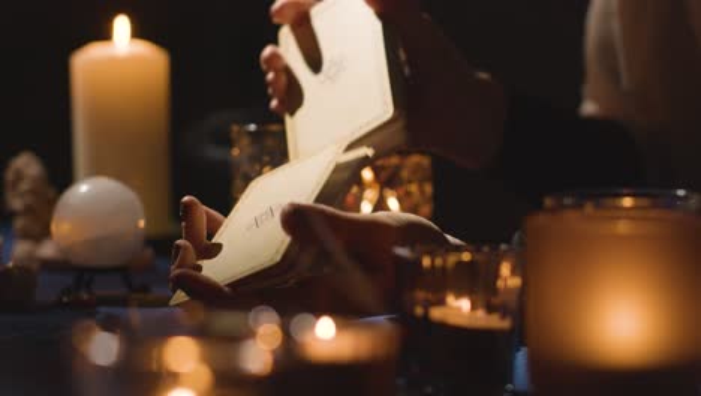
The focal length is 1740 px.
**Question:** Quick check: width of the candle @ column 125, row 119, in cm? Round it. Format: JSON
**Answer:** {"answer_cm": 7}

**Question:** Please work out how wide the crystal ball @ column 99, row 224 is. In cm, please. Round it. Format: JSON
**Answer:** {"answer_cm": 6}

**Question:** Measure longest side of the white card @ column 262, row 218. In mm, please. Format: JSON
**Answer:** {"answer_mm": 124}

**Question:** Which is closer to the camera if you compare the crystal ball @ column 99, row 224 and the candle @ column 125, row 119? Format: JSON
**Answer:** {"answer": "crystal ball"}

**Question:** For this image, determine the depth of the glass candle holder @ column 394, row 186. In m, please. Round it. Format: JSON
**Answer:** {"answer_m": 1.12}

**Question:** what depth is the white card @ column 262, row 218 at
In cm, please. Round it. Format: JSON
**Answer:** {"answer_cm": 95}

